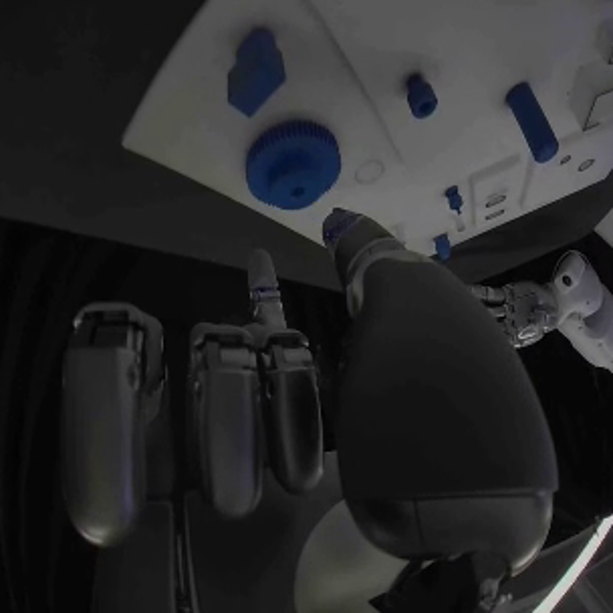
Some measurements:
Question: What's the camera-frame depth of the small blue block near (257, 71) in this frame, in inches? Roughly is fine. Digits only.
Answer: 3

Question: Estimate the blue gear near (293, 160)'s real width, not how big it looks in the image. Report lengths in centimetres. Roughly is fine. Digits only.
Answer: 6

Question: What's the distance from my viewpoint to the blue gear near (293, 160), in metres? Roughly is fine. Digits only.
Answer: 0.15

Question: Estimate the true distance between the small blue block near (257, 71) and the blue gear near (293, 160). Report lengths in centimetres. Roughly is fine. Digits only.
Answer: 7

